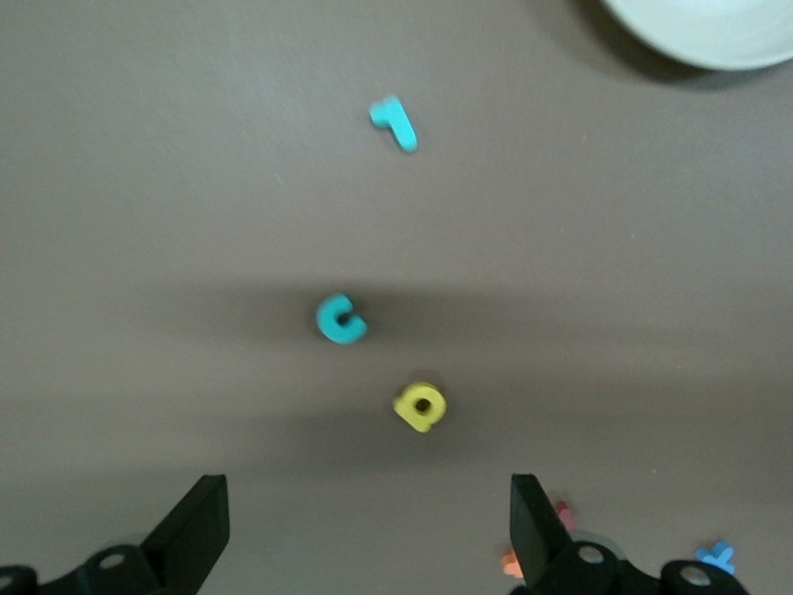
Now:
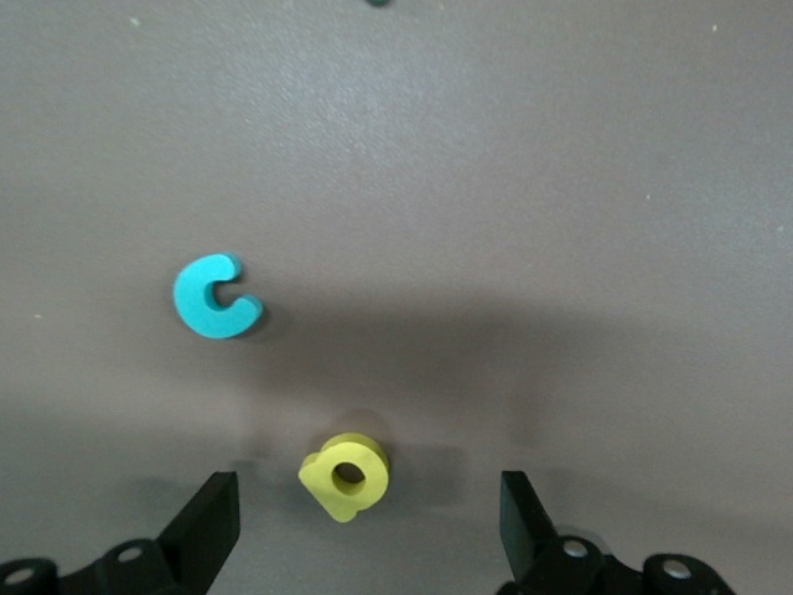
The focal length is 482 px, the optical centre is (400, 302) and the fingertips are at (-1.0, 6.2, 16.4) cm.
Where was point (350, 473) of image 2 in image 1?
[423, 404]
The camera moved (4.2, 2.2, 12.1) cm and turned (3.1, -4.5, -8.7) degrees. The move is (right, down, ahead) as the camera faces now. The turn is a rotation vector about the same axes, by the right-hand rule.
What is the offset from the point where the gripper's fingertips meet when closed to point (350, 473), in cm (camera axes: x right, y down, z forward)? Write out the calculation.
In image 1: (423, 404)
Lens distortion: small
Without the rotation = (423, 404) rotated by (-3.1, 4.5, 8.7) degrees = (444, 437)
Shift in x = 444 − 350 = 94 px
Pixels from centre = 444 − 400 = 44 px
Depth = (focal length × move right − pixels from centre × move ahead) ÷ shift = (482 × 4.2 − 44 × 12.1) ÷ 94 = (2024.4 − 532.4) ÷ 94 = 1492 ÷ 94 = 15.9 cm
Right of the camera = (x − centre x) × depth ÷ focal length = (350 − 400) × 15.9 ÷ 482 = -1.6 cm
Down from the camera = (y − centre y) × depth ÷ focal length = (473 − 302) × 15.9 ÷ 482 = 5.6 cm
From the fingertips = (right, down, depth) − fingertips = (-1.6, 5.6, 15.9) − (-1.0, 6.2, 16.4) = (-0.6, -0.6, -0.5) cm
Would closing now pinch that exact spot? yes
